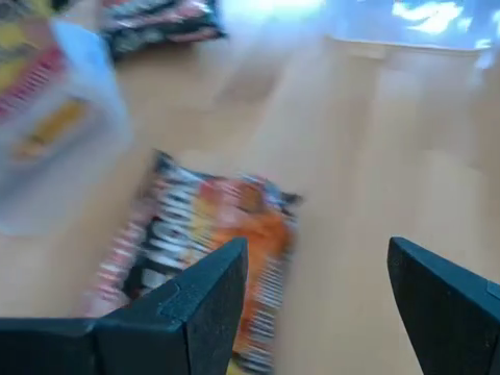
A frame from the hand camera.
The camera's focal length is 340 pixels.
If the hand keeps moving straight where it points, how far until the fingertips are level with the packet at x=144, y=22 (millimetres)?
Depth-wise, along the approach, the packet at x=144, y=22 lies in front of the fingers by 266 mm.
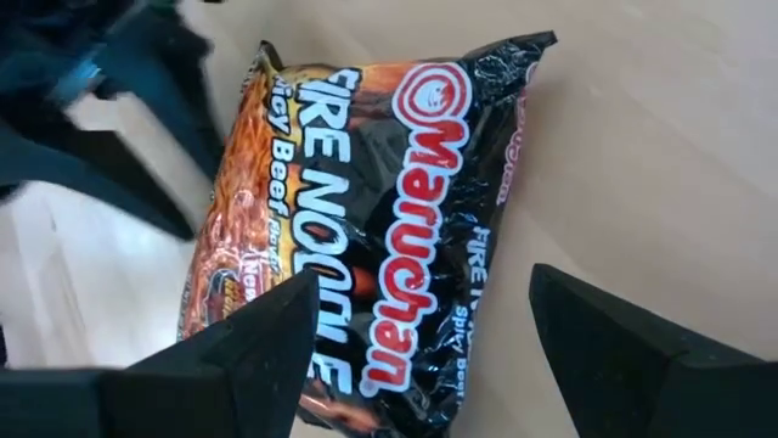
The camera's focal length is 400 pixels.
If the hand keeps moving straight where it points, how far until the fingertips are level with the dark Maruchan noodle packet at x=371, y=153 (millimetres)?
Depth-wise, along the approach, the dark Maruchan noodle packet at x=371, y=153 lies in front of the fingers by 19 mm.
